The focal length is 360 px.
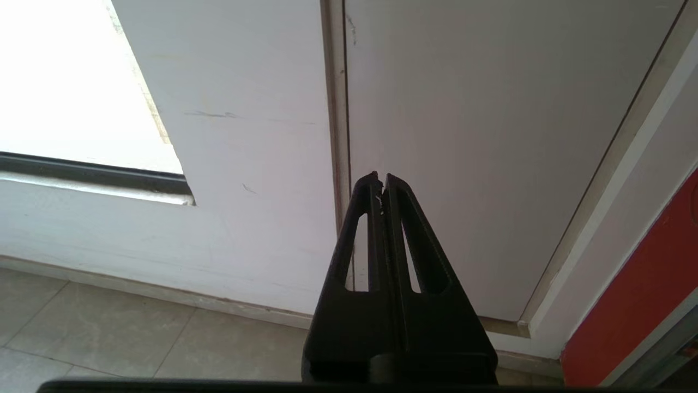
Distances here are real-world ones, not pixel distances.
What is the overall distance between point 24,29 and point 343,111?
758 mm

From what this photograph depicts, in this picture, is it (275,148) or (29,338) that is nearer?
(275,148)

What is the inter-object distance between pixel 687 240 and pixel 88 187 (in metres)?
1.409

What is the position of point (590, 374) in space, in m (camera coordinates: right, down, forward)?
(0.574, 0.412, 0.826)

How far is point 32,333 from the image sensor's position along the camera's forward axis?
1.261 meters

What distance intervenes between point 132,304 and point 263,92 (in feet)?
3.563

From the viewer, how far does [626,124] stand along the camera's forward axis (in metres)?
0.618

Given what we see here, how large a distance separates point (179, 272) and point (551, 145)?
45.51 inches

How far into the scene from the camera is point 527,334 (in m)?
1.013

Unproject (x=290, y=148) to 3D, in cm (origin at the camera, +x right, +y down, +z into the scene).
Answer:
(-12.6, -11.1, 77.7)

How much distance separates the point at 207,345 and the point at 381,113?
991 millimetres

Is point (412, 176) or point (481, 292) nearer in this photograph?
point (412, 176)

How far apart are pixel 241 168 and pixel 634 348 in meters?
0.907

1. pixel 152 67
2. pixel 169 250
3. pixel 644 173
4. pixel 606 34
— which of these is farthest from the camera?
pixel 169 250

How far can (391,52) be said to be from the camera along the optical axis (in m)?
0.632

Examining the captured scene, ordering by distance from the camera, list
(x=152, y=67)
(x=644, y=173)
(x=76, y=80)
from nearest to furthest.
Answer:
(x=644, y=173)
(x=152, y=67)
(x=76, y=80)

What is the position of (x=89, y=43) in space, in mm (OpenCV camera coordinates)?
(-577, -348, 791)

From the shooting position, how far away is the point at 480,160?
0.724m

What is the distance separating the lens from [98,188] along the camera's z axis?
1.029m

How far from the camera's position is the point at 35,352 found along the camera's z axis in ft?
3.953

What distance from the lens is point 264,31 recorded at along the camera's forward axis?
62.7 cm

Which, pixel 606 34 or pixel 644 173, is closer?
pixel 606 34

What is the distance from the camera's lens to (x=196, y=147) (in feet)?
2.725
